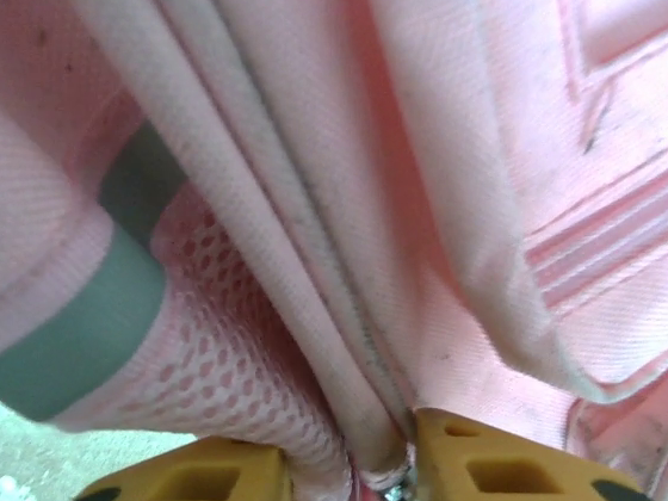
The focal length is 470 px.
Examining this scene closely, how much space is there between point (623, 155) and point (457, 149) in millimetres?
49

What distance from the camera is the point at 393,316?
82 mm

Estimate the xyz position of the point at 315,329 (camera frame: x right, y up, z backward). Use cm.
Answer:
(-0.3, -1.2, -7.2)

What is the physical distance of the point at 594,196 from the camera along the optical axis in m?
0.097

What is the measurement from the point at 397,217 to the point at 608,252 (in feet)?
0.168

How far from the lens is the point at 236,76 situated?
0.189ft

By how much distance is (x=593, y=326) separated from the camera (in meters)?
0.096

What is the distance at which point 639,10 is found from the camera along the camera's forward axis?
0.087 m

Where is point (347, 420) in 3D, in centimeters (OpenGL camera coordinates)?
(0.2, -3.0, -8.1)

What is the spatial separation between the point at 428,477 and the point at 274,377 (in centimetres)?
3.0

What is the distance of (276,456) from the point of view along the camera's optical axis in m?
0.073

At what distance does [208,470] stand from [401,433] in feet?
0.124

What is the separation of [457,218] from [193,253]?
0.043 meters

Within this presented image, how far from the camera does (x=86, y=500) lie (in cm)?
6.2

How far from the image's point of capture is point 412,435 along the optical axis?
91 millimetres

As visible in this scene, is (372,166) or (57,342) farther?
(372,166)

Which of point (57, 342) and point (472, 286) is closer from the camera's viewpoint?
point (57, 342)

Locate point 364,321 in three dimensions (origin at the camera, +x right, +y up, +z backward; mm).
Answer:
(5, -12, -79)

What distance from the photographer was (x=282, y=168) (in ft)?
0.211

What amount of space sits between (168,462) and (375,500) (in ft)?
0.156

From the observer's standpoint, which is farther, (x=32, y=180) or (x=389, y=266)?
(x=389, y=266)
